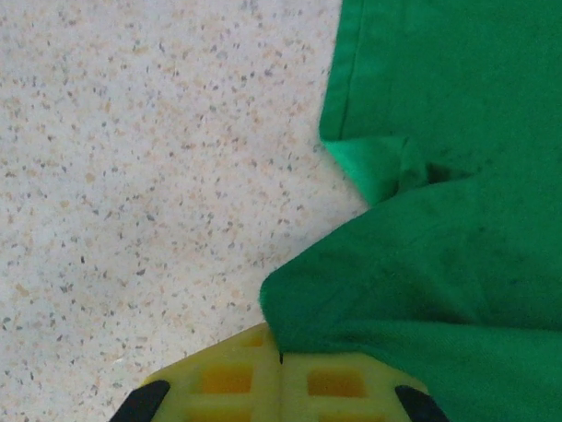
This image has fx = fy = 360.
Determine whether pixel (528, 28) or pixel (56, 410) is closer to the camera.
Pixel (56, 410).

For this image, determine the depth of pixel (308, 74). Answer in m.
Roughly 0.179 meters.

Taking 0.05 meters as the threshold, is pixel (284, 282) beyond it from the camera? (Y/N)
Y

Estimate the distance between the camera and pixel (515, 211). Answer in m.
It's roughly 0.168 meters from the lens.

